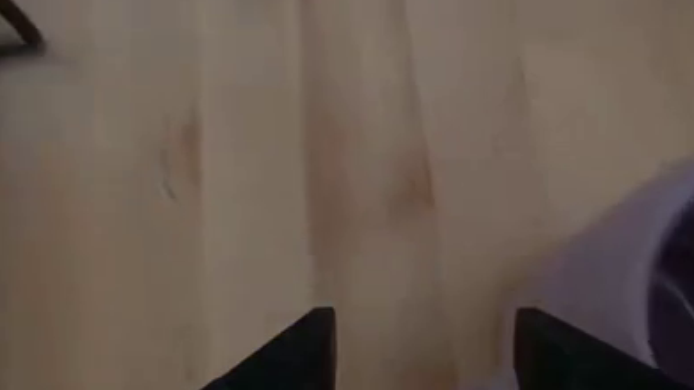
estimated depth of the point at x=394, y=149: 24 cm.
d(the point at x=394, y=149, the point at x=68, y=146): 14 cm.
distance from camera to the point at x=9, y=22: 26 cm.
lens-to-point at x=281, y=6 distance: 26 cm.
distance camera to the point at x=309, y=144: 24 cm.
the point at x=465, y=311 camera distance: 22 cm.
